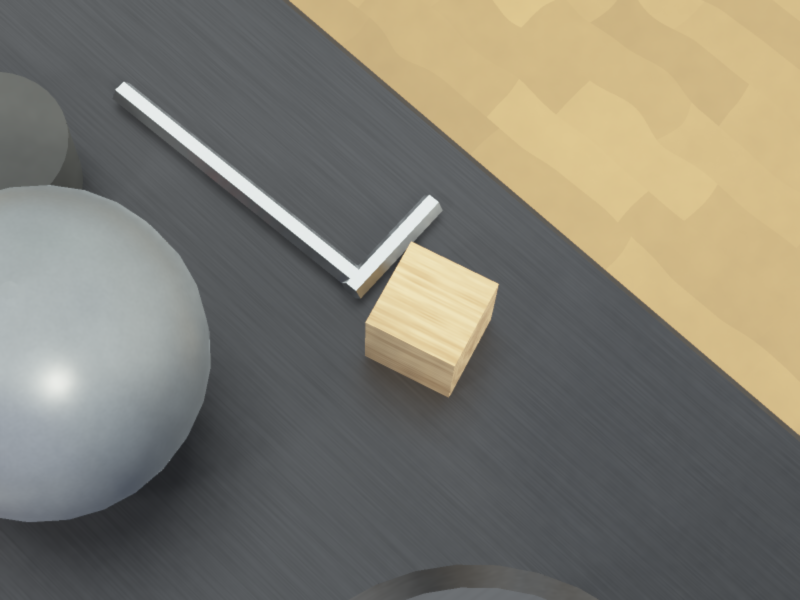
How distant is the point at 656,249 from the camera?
1356 millimetres

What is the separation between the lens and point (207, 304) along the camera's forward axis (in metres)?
0.363

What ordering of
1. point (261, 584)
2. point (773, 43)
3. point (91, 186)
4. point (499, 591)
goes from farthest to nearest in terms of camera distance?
1. point (773, 43)
2. point (91, 186)
3. point (261, 584)
4. point (499, 591)

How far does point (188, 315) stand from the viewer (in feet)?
1.023

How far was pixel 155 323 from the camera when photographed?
302 mm

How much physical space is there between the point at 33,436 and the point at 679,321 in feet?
3.549

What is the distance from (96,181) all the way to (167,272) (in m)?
0.072

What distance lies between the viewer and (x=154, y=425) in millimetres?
305

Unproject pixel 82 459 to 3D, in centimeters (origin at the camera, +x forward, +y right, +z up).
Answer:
(29.8, -5.8, -2.9)

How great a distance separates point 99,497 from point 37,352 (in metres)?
0.035

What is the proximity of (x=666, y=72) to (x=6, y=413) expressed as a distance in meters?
1.189

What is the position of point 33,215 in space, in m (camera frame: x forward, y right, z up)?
(0.302, -0.068, 0.016)

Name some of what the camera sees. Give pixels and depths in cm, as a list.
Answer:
- hex key (274,210): 36.7 cm

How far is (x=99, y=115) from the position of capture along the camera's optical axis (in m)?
0.380

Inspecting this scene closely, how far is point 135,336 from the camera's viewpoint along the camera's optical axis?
0.298m

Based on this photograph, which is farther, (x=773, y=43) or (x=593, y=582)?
(x=773, y=43)

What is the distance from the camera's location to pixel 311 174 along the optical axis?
0.376m

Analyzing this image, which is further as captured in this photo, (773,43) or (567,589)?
(773,43)
